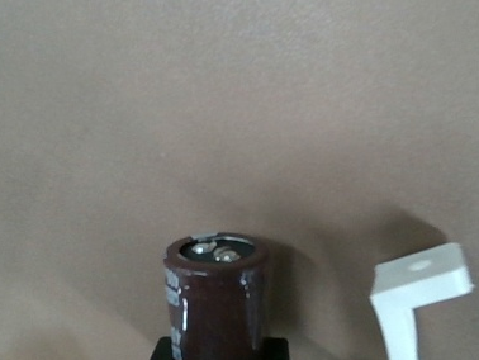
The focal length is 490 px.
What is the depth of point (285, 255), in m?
0.16
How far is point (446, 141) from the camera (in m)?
0.14
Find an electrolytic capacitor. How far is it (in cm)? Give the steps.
Position in the image: (214, 332)
Edge pixels: (172, 352), (262, 347)
Size in the image = sqrt((262 - 172)^2 + (352 - 347)^2) = 90 px
Real size: about 2.5 cm
Distance from the camera = focal length * real size / size in the image = 490 * 2.5 / 90 = 13.6 cm
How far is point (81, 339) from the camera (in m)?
0.19
